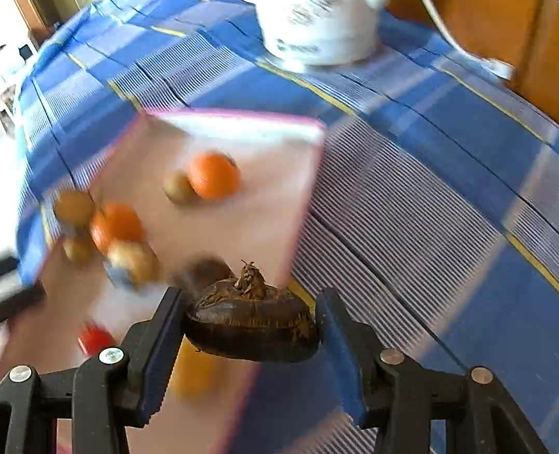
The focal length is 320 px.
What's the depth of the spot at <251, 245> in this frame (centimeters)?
About 22.9cm.

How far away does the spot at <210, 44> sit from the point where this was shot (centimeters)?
About 40.2cm.

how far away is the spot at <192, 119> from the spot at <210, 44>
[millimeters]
About 201mm.

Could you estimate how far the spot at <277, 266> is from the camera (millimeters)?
About 218mm.

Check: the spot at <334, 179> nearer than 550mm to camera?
Yes.

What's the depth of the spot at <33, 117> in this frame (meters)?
About 0.409m.

